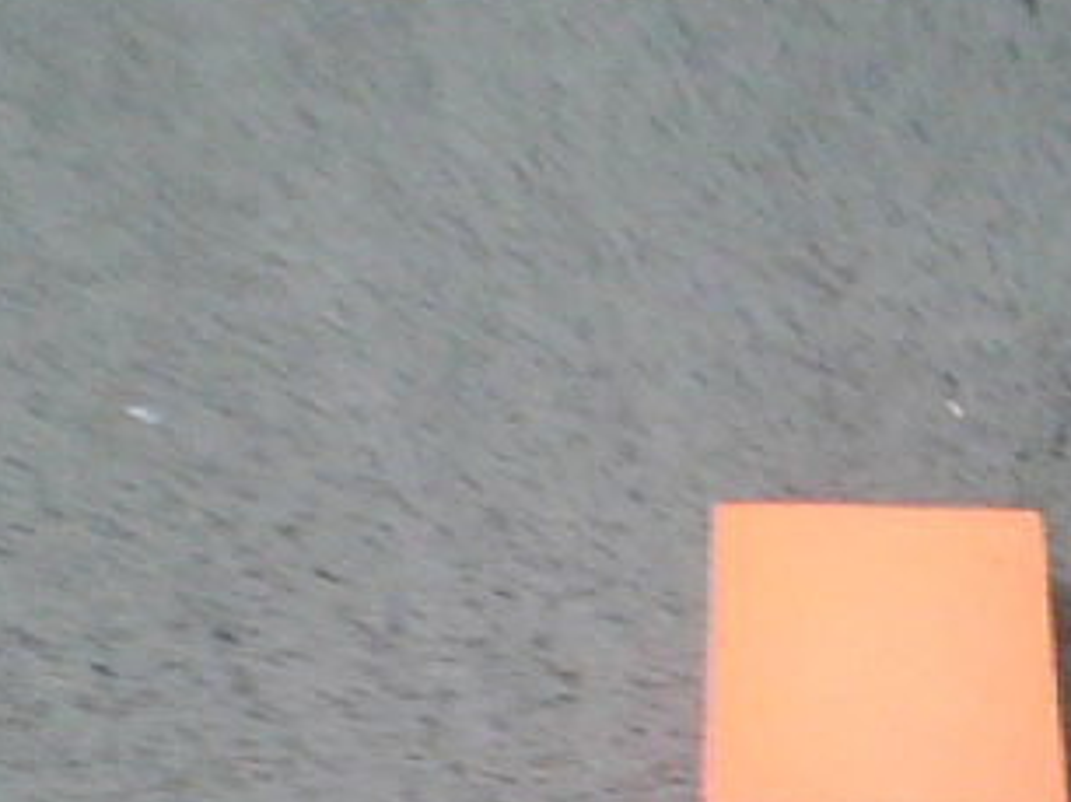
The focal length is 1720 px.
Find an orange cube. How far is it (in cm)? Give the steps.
Position in the image: (880, 705)
Edge pixels: (705, 707), (1062, 707)
Size in pixels = 1062 - 705 = 357 px
Real size ~ 6.2 cm
Depth = focal length * real size / size in pixels = 1720 * 6.2 / 357 = 29.9 cm
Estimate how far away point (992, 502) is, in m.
0.392
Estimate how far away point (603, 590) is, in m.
0.382
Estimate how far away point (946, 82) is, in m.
0.459
